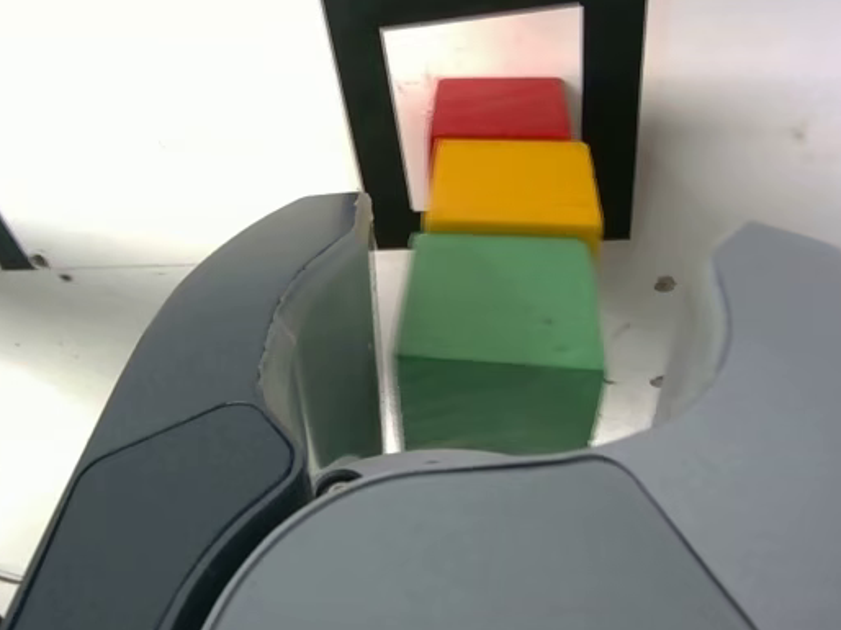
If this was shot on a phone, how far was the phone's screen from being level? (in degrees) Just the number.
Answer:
44
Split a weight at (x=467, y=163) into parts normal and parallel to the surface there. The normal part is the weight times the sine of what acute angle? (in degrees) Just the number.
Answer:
3
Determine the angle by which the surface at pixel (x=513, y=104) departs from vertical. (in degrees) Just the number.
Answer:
0
